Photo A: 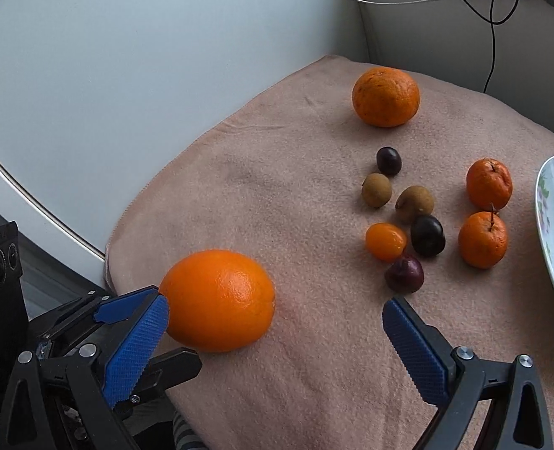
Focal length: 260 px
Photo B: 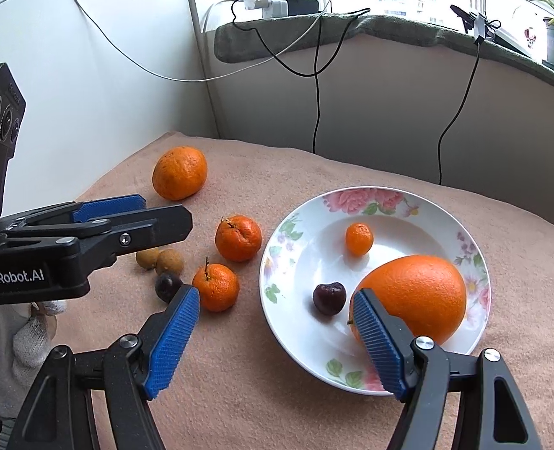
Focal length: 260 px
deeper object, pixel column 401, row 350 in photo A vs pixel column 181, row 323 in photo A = pixel column 181, row 323 in photo A
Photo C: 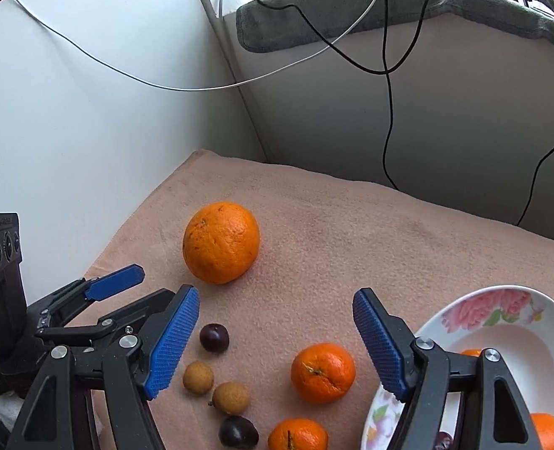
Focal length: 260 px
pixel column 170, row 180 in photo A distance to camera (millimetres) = 297
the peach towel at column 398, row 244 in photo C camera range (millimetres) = 202
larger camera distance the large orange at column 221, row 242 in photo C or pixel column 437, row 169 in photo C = pixel column 437, row 169 in photo C
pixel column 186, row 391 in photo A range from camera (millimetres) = 151
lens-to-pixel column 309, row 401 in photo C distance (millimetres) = 136
